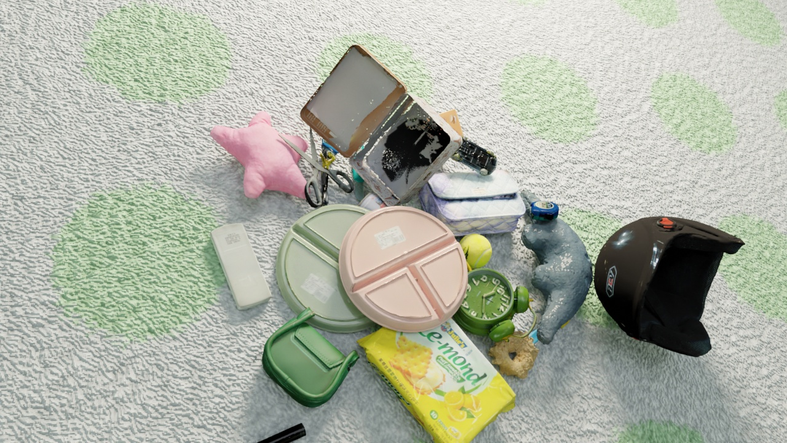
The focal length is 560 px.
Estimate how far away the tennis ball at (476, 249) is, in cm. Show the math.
Edges: (471, 234), (482, 267)
Real span ≈ 6.6 cm
Span in the image = √((482 - 471)² + (267 - 234)²) = 35 px
Depth = focal length · real span / span in the image = 560 · 6.6 / 35 = 105.6 cm
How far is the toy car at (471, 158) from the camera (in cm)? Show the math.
Edges: (458, 148), (495, 169)
Real span ≈ 8.2 cm
Span in the image = √((495 - 458)² + (169 - 148)²) = 43 px
Depth = focal length · real span / span in the image = 560 · 8.2 / 43 = 106.8 cm
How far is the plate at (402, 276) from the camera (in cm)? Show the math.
Edges: (338, 268), (467, 268)
Real span ≈ 21.6 cm
Span in the image = 467 - 338 = 129 px
Depth = focal length · real span / span in the image = 560 · 21.6 / 129 = 93.8 cm
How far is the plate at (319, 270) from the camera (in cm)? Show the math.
Edges: (333, 204), (333, 332)
Real span ≈ 22.0 cm
Span in the image = 332 - 204 = 128 px
Depth = focal length · real span / span in the image = 560 · 22.0 / 128 = 96.2 cm
